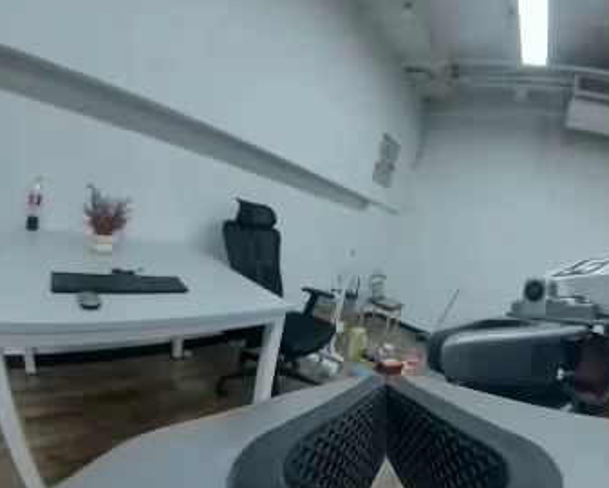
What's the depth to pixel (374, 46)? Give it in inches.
~88.8 in

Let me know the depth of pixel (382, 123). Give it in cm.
~266.1 cm

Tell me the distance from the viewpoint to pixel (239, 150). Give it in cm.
~187.3 cm

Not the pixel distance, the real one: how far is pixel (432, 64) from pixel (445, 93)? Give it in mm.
~669 mm

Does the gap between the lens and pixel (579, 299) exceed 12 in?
nope

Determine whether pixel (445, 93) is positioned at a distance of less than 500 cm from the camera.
yep

